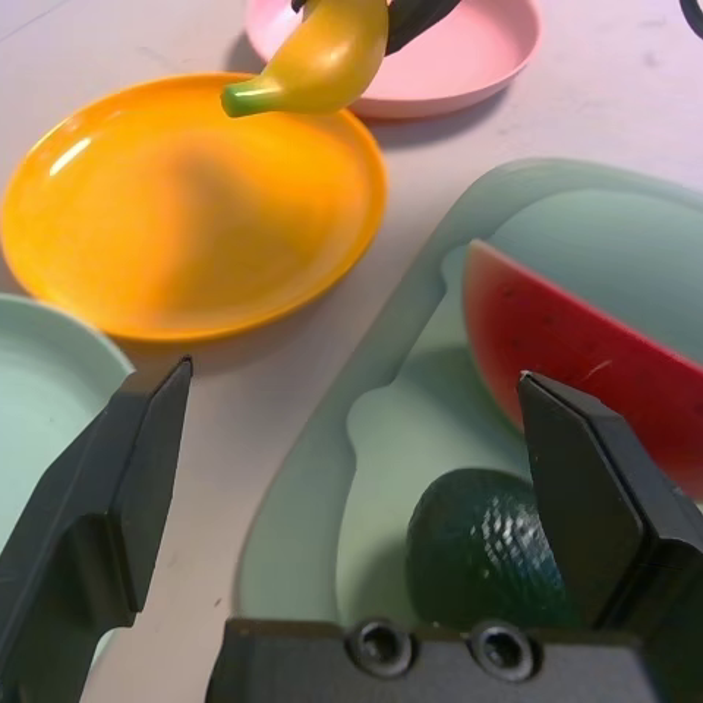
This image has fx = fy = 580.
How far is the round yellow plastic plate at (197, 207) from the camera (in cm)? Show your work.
Physical span ≈ 20.1 cm
Edge pixels: (0, 225), (385, 190)
Span in pixels = √((385 - 0)² + (225 - 190)²) = 387 px
Depth = focal length × physical span / span in pixels = 580 × 20.1 / 387 = 30.1 cm
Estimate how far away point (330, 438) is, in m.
0.23
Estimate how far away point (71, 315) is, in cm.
24.6
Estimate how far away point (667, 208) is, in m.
0.30
